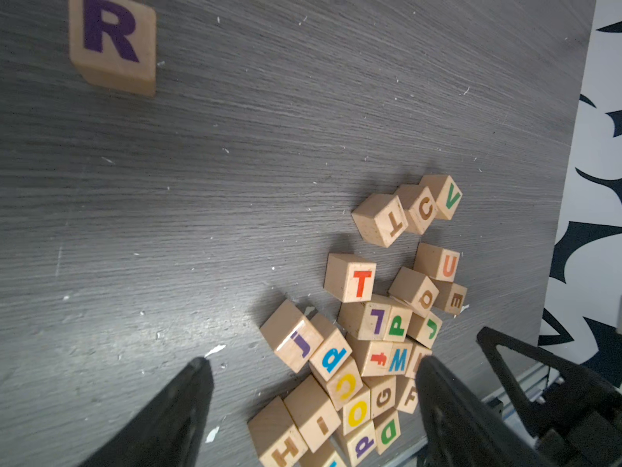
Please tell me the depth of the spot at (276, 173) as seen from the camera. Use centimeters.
18.4 cm
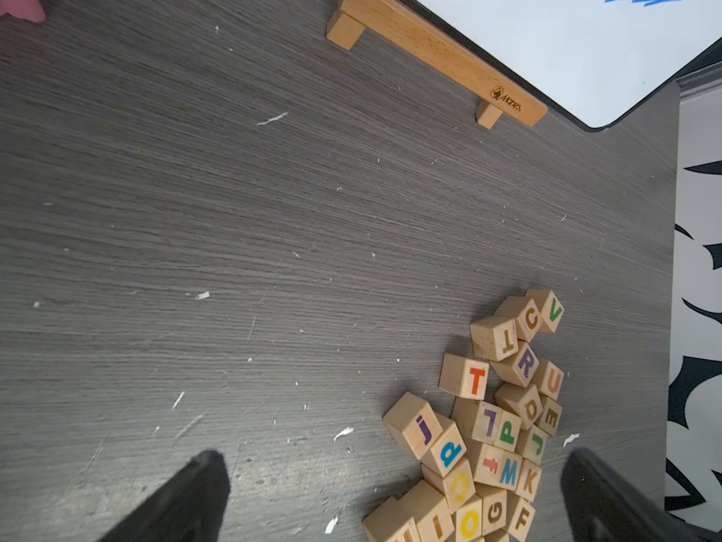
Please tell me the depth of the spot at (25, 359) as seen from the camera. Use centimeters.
18.3 cm
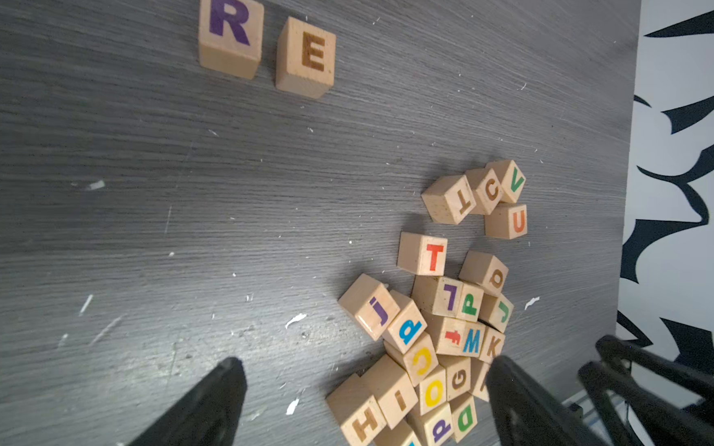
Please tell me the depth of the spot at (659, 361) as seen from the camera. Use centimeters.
18.2 cm
